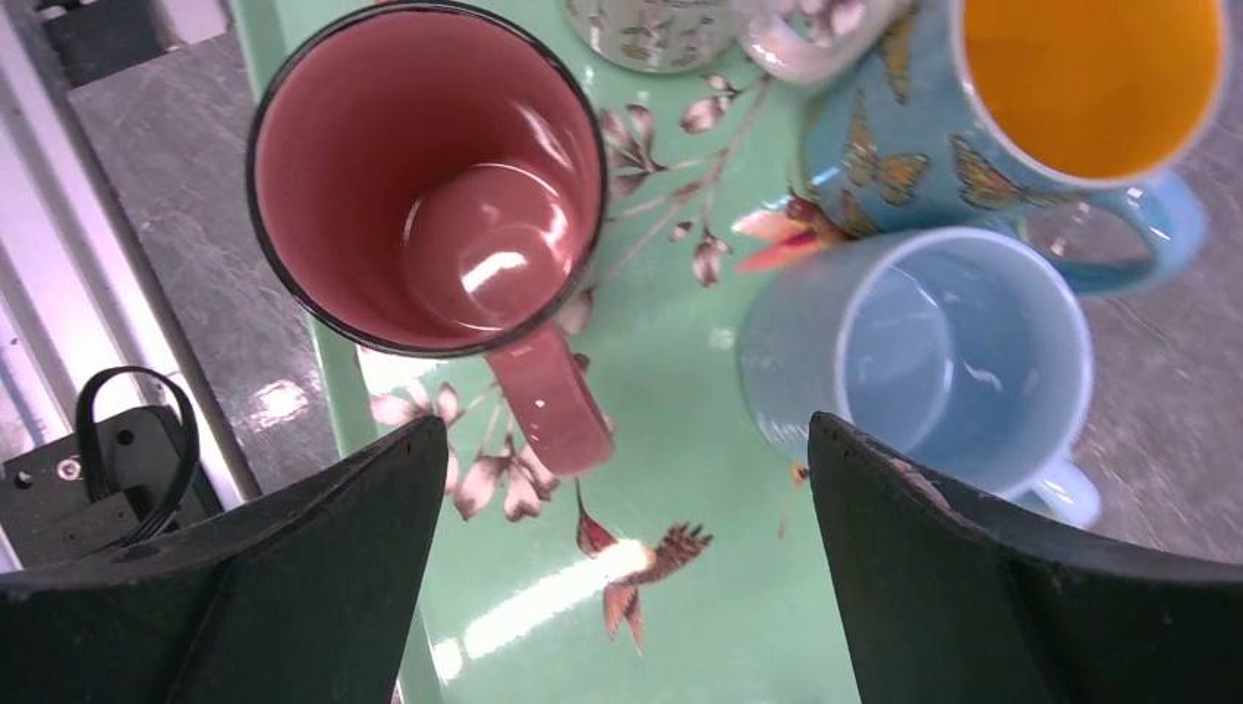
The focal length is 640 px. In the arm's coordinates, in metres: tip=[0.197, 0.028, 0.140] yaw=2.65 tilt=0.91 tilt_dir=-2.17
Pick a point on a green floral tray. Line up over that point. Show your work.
Green floral tray: pixel (528, 637)
Going straight down, the gripper lands at: (613, 425)
Error right in the image ≈ -0.025 m
Error up in the image ≈ -0.101 m
Image right, in the arm's axes = (cos(yaw), sin(yaw)) = (cos(2.65), sin(2.65)) = (-0.882, 0.472)
Image up, in the arm's axes = (-sin(yaw), cos(yaw)) = (-0.472, -0.882)
Move = error right × image right + error up × image up = -0.025 × (-0.882, 0.472) + (-0.101) × (-0.472, -0.882) = (0.070, 0.077) m
Target = tip + move = (0.197, 0.028) + (0.070, 0.077) = (0.267, 0.105) m
Length of the move = √(0.070² + 0.077²) = 0.104 m
Lined up to begin with (within 0.02 m)? 0.104 ≥ 0.02, so no
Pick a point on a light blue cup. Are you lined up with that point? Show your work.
Light blue cup: pixel (916, 330)
Going straight down, the gripper lands at: (613, 425)
Error right in the image ≈ 0.147 m
Error up in the image ≈ 0.031 m
Image right, in the arm's axes = (cos(yaw), sin(yaw)) = (cos(2.65), sin(2.65)) = (-0.882, 0.472)
Image up, in the arm's axes = (-sin(yaw), cos(yaw)) = (-0.472, -0.882)
Move = error right × image right + error up × image up = 0.147 × (-0.882, 0.472) + 0.031 × (-0.472, -0.882) = (-0.144, 0.042) m
Target = tip + move = (0.197, 0.028) + (-0.144, 0.042) = (0.053, 0.070) m
Length of the move = √((-0.144)² + 0.042²) = 0.150 m
Lined up (within 0.02 m)? 0.150 ≥ 0.02, so no
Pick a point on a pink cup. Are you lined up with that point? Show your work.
Pink cup: pixel (425, 160)
Going straight down, the gripper lands at: (613, 425)
Error right in the image ≈ -0.059 m
Error up in the image ≈ 0.090 m
Image right, in the arm's axes = (cos(yaw), sin(yaw)) = (cos(2.65), sin(2.65)) = (-0.882, 0.472)
Image up, in the arm's axes = (-sin(yaw), cos(yaw)) = (-0.472, -0.882)
Move = error right × image right + error up × image up = -0.059 × (-0.882, 0.472) + 0.090 × (-0.472, -0.882) = (0.010, -0.107) m
Target = tip + move = (0.197, 0.028) + (0.010, -0.107) = (0.207, -0.079) m
Length of the move = √(0.010² + (-0.107)²) = 0.107 m
Lined up (within 0.02 m)? 0.107 ≥ 0.02, so no
